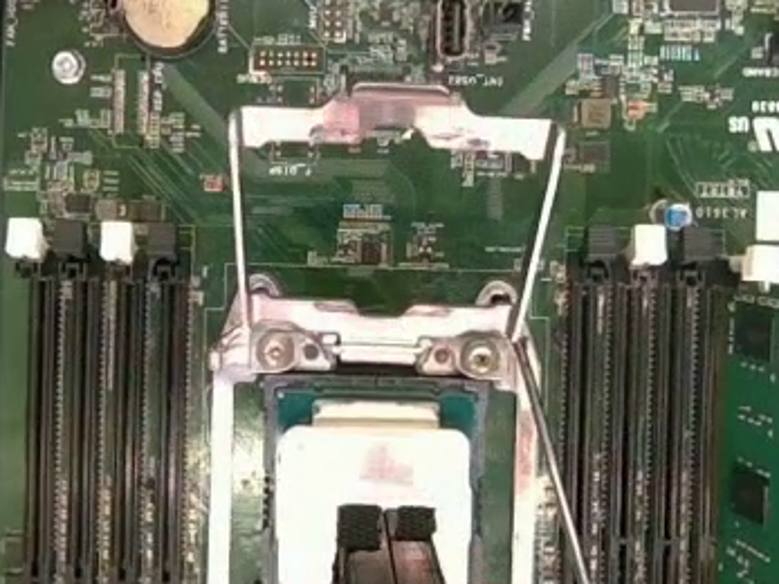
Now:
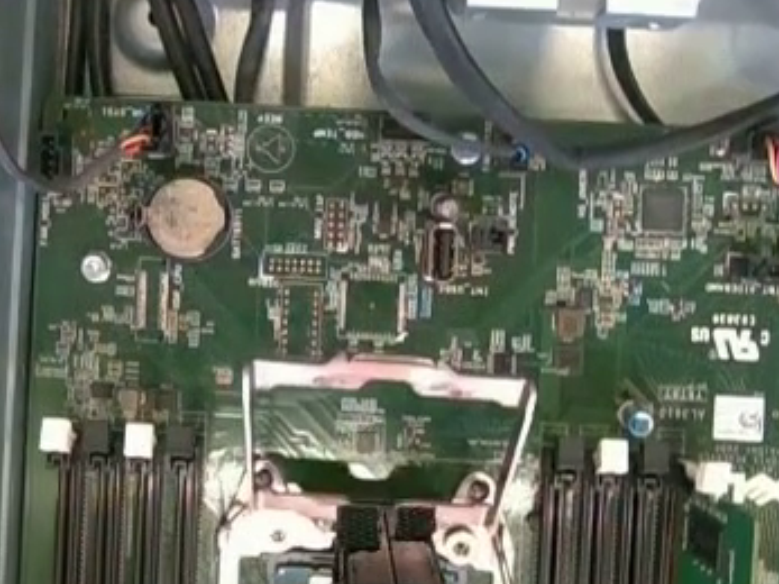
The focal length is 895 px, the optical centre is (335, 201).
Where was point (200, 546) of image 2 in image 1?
[190, 367]
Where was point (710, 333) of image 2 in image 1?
[750, 122]
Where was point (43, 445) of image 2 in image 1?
[11, 249]
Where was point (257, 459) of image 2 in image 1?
[250, 273]
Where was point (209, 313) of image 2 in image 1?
[195, 114]
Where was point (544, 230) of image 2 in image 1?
[562, 12]
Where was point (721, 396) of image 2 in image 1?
[765, 192]
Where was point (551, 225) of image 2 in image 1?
[570, 7]
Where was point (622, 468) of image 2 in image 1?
[660, 257]
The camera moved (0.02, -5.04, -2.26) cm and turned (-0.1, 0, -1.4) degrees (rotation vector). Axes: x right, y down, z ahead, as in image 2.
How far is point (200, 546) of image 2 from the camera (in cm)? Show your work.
Same point in image 1: (190, 367)
Lens distortion: small
Corrected for the turn = (190, 367) rotated by (0.1, 0, 1.4) degrees = (186, 362)
Shift in y = 362 - 546 = -184 px
Pixels from centre = 362 - 201 = 161 px
Depth = (focal length × move down - pixels from centre × move ahead) / shift = (895 × (-5.04) - 161 × (-2.26)) / (-184) = (-4510.8 - (-363.86)) / (-184) = -4146.94 / (-184) = 22.5 cm
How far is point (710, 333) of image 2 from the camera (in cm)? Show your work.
Same point in image 1: (750, 122)
Lens distortion: small
Corrected for the turn = (750, 122) rotated by (0.1, 0, 1.4) degrees = (752, 131)
Shift in y = 131 - 333 = -202 px
Pixels from centre = 131 - 201 = -70 px
Depth = (focal length × move down - pixels from centre × move ahead) / shift = (895 × (-5.04) - (-70) × (-2.26)) / (-202) = (-4510.8 - 158.2) / (-202) = -4669 / (-202) = 23.1 cm
